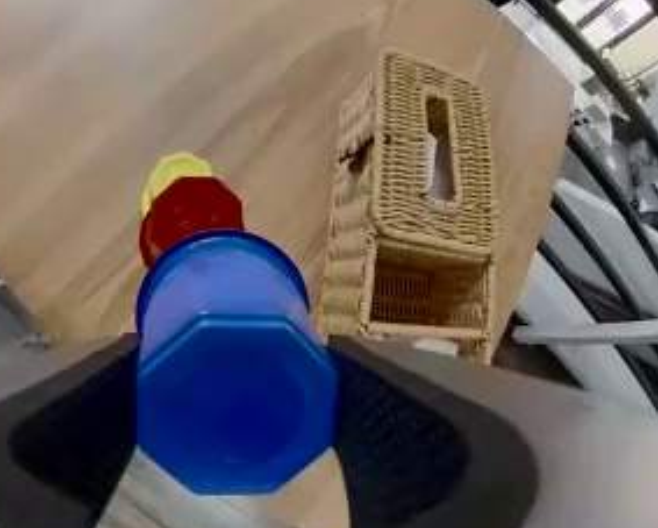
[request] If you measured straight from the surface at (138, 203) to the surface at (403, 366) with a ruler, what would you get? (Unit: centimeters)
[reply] About 28.6 centimetres.
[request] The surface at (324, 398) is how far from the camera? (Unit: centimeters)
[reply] 10.8 centimetres from the camera.
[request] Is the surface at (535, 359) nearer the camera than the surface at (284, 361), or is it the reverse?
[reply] Closer: the surface at (284, 361)
